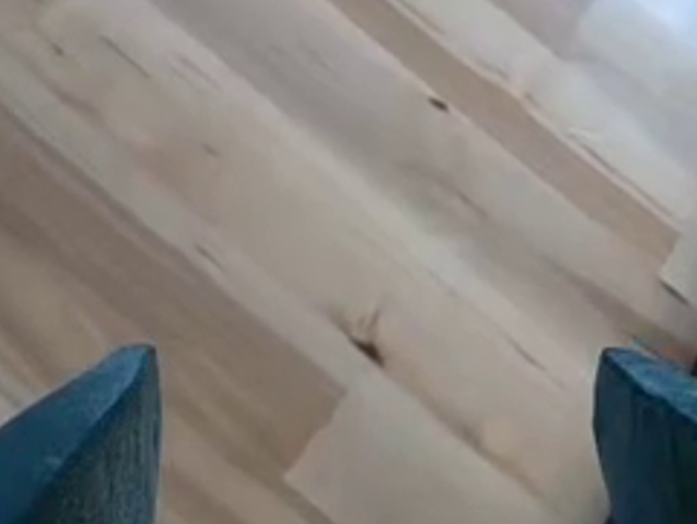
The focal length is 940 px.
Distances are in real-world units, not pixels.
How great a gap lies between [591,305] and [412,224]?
0.218 ft

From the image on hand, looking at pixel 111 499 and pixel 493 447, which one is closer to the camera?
pixel 111 499

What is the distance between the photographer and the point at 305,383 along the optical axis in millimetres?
284

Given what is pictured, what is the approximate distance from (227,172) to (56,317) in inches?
2.71

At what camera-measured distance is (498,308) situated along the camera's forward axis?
30.8cm

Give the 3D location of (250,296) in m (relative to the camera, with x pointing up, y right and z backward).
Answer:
(-0.010, -0.030, -0.286)

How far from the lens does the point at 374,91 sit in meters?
0.317

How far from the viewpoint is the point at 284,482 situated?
27.4 cm

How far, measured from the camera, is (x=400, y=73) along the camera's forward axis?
1.054 feet

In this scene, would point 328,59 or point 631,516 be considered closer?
point 631,516

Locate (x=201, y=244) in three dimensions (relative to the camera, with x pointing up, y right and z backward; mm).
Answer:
(5, -45, -286)

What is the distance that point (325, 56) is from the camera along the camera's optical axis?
31.5 centimetres

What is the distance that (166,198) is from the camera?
28.7 cm

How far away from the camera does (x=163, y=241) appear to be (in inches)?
11.15

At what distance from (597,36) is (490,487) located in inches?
6.68

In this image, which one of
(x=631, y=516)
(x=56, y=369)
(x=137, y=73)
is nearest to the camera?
(x=631, y=516)

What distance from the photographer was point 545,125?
33.1 cm

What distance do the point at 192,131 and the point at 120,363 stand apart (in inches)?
7.93

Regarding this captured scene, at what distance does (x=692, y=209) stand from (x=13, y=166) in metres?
0.232

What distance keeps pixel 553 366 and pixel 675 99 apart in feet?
0.382

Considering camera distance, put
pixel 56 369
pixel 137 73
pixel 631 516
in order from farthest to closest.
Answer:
1. pixel 137 73
2. pixel 56 369
3. pixel 631 516

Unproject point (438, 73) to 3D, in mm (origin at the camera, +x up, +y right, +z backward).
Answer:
(65, 31, -325)

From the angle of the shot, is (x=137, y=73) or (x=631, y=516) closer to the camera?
(x=631, y=516)
